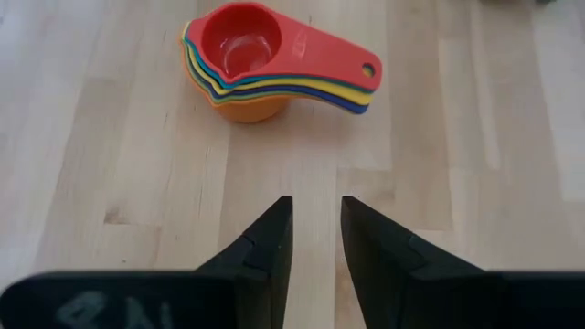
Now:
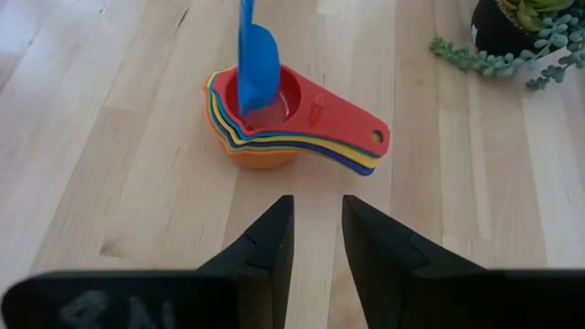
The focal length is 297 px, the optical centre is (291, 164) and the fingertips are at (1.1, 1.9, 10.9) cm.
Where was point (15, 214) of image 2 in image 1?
[17, 193]
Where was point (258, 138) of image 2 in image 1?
[241, 85]
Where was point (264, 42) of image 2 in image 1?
out of view
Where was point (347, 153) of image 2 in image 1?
[338, 91]
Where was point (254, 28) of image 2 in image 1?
out of view
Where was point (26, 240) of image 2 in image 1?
[32, 217]
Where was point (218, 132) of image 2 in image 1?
[199, 86]
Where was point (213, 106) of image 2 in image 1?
[191, 58]
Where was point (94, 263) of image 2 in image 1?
[100, 233]
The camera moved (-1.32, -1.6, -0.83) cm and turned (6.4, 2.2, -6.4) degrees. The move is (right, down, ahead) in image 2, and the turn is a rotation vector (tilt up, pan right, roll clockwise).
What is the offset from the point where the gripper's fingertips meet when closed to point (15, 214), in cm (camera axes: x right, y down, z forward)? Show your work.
Match in image 1: (17, 193)
Lens distortion: small
Corrected for the turn = (17, 193) rotated by (-6.4, -2.2, 6.4) degrees = (-12, 195)
Shift in x = -12 - 15 = -27 px
Pixels from centre = -12 - 291 = -303 px
Depth = (focal length × move right - pixels from centre × move ahead) / shift = (297 × (-1.32) - (-303) × (-0.83)) / (-27) = (-392.04 - 251.49) / (-27) = -643.53 / (-27) = 23.8 cm
Right of the camera ≈ -22.4 cm
Down from the camera ≈ 4.1 cm
Offset = (right, down, depth) - fingertips = (-22.4, 4.1, 23.8) - (1.1, 1.9, 10.9) = (-23.5, 2.2, 12.9) cm
Is that point where the fingertips would close? no
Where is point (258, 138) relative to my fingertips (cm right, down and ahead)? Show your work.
Match in image 1: (241, 85)
Lens distortion: small
Corrected for the turn = (241, 85) rotated by (-6.4, -2.2, 6.4) degrees = (238, 114)
Shift in y = 114 - 138 = -24 px
Pixels from centre = 114 - 164 = -50 px
Depth = (focal length × move down - pixels from centre × move ahead) / shift = (297 × (-1.6) - (-50) × (-0.83)) / (-24) = (-475.2 - 41.5) / (-24) = -516.7 / (-24) = 21.5 cm
Right of the camera = (x - centre x) × depth / focal length = (258 - 291) × 21.5 / 297 = -2.4 cm
Down from the camera = (y - centre y) × depth / focal length = (138 - 164) × 21.5 / 297 = -1.9 cm
Offset = (right, down, depth) - fingertips = (-2.4, -1.9, 21.5) - (1.1, 1.9, 10.9) = (-3.5, -3.8, 10.6) cm
Is that point where the fingertips would close? no
